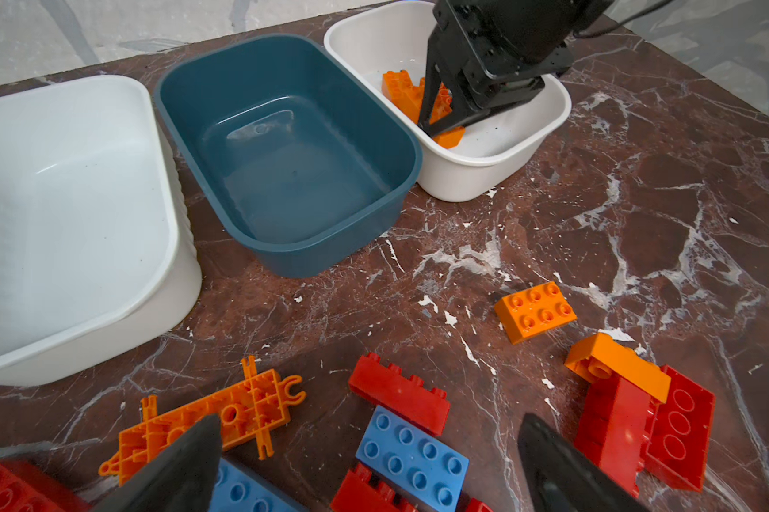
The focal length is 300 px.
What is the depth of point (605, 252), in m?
0.279
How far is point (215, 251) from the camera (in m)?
0.270
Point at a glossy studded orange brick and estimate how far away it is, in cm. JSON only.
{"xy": [534, 312], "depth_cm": 23.0}
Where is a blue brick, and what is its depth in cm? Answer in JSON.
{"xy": [398, 449], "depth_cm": 18.5}
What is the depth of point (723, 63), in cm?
43.8
